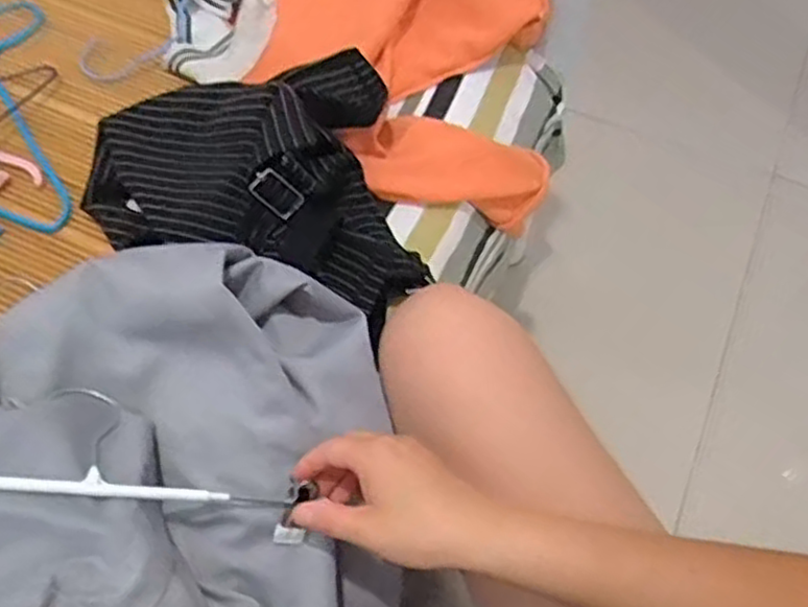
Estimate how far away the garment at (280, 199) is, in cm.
62.0
